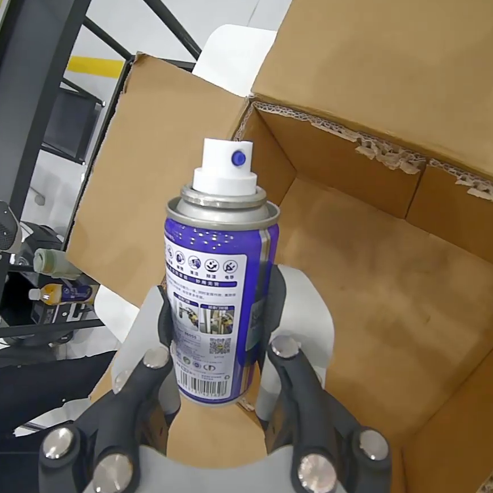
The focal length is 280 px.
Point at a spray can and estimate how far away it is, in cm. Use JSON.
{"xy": [219, 258], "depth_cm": 9.1}
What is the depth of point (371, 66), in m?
0.183
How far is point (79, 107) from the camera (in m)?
1.326
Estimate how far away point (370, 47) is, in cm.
18.2
